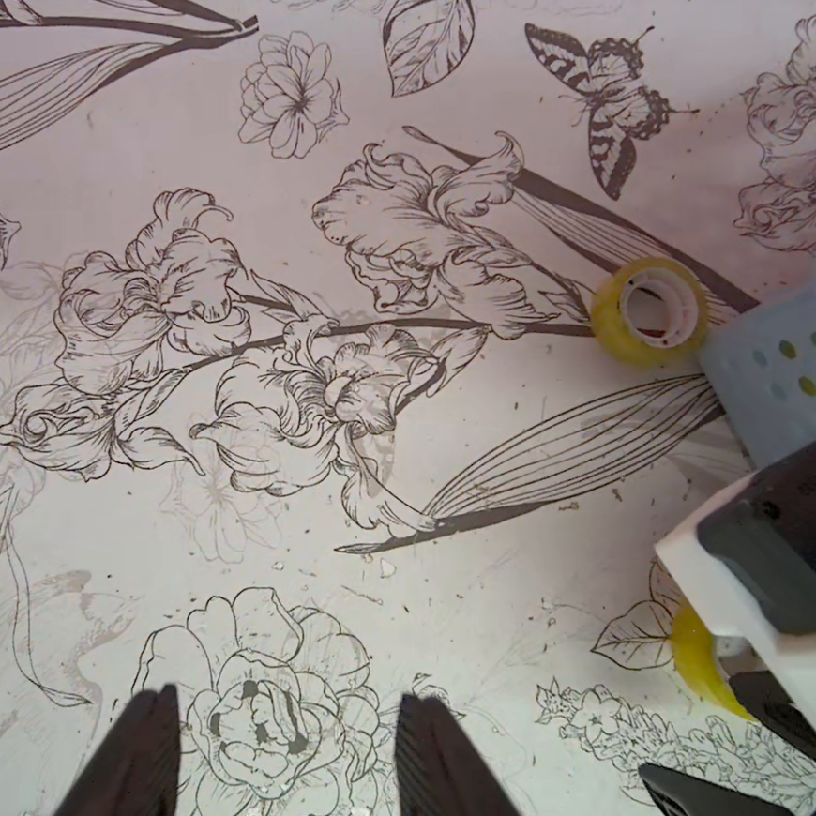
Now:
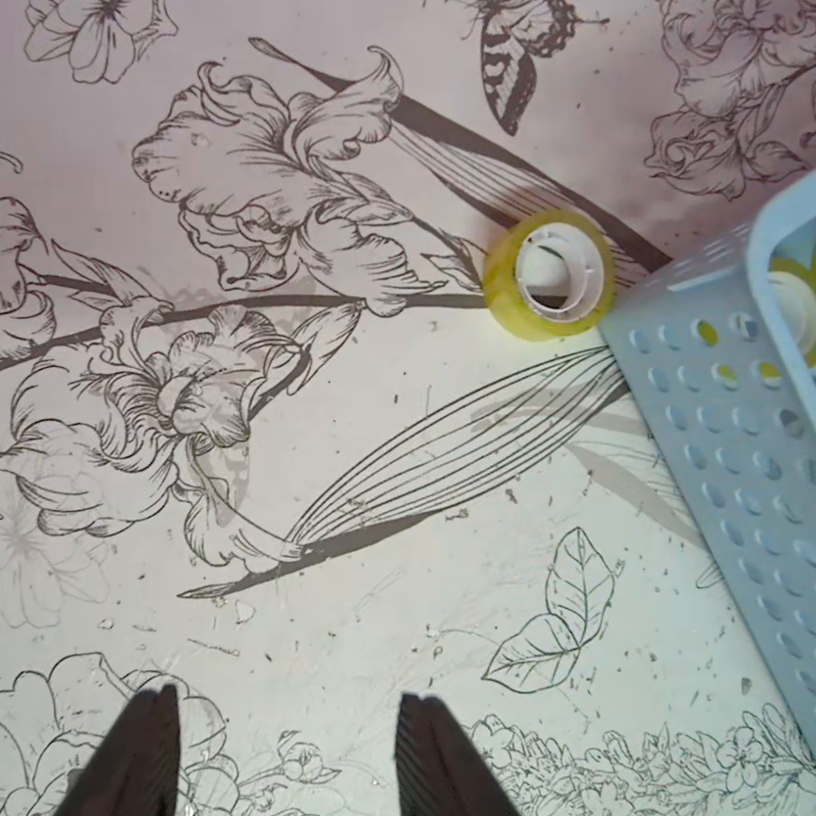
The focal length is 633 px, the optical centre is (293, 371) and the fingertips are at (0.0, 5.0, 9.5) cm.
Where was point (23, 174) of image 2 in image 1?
[233, 222]
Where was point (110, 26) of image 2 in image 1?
[299, 118]
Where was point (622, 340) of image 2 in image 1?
[715, 369]
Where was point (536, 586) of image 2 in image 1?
[639, 575]
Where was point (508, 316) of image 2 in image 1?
[613, 343]
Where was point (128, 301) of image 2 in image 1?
[304, 317]
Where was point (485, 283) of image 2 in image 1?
[593, 316]
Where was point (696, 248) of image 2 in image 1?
[781, 293]
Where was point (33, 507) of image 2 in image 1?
[227, 468]
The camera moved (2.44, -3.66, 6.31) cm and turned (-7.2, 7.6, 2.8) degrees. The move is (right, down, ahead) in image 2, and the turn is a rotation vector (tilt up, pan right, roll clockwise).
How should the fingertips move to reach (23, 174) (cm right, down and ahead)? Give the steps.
Same point in image 1: (233, 222)
Lens distortion: small
With the camera's turn undone = (233, 222) rotated by (7.2, -7.6, -2.8) degrees = (133, 136)
Shift in x = 133 - 23 = 110 px
Pixels from centre = 133 - 293 = -160 px
Depth = (focal length * move right - pixels from centre * move ahead) / shift = (633 * 2.44 - (-160) * 6.31) / 110 = (1544.52 - (-1009.6)) / 110 = 2554.12 / 110 = 23.2 cm
Right of the camera: about -9.8 cm
Down from the camera: about -6.7 cm
From the fingertips = (right, down, depth) - fingertips = (-9.8, -6.7, 23.2) - (0.0, 5.0, 9.5) = (-9.8, -11.7, 13.7) cm
Would closing now pinch that exact spot? no
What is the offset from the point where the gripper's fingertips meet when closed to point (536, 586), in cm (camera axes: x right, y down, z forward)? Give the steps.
Same point in image 1: (639, 575)
Lens distortion: small
With the camera's turn undone = (639, 575) rotated by (7.2, -7.6, -2.8) degrees = (535, 467)
Shift in y = 467 - 586 = -119 px
Pixels from centre = 467 - 371 = 96 px
Depth = (focal length * move down - pixels from centre * move ahead) / shift = (633 * (-3.66) - 96 * 6.31) / (-119) = (-2316.78 - 605.76) / (-119) = -2922.54 / (-119) = 24.6 cm
Right of the camera: about 9.5 cm
Down from the camera: about 7.9 cm
From the fingertips = (right, down, depth) - fingertips = (9.5, 7.9, 24.6) - (0.0, 5.0, 9.5) = (9.5, 2.9, 15.1) cm
Would closing now pinch that exact spot? no
